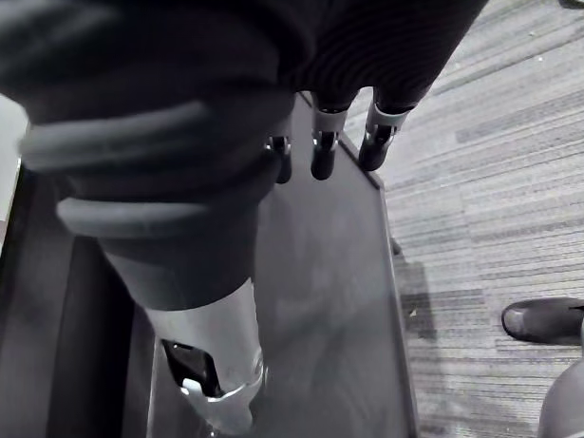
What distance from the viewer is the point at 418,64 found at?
0.071 metres

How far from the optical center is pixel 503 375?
0.504 meters

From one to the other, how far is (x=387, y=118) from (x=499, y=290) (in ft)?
1.924

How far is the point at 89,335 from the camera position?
8.8 cm

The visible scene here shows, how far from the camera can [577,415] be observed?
152 millimetres

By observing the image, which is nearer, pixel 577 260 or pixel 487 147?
pixel 577 260

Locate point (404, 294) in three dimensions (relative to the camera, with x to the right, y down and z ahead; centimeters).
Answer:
(24.7, 16.5, 63.3)

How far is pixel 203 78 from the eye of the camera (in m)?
0.041

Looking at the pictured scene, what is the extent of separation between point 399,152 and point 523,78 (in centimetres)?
27.9

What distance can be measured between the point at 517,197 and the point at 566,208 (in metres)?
0.076

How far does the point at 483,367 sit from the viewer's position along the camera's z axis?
20.60 inches

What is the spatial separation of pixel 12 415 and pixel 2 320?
0.082 feet

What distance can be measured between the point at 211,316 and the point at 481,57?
87.9 cm

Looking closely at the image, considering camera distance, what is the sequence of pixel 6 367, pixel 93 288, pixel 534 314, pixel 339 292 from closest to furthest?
pixel 6 367 → pixel 93 288 → pixel 339 292 → pixel 534 314

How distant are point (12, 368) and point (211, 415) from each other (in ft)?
0.181

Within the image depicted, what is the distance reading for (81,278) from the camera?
0.090 m

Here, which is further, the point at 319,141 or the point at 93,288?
the point at 319,141

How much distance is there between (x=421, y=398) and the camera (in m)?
0.560

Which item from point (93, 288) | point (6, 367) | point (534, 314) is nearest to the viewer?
point (6, 367)

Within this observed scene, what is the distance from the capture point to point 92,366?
87mm

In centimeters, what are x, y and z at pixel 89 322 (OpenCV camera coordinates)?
(-6.6, 3.4, 8.9)

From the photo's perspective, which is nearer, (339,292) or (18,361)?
(18,361)

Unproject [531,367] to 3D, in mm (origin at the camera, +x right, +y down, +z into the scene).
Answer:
(410, 254, 489)
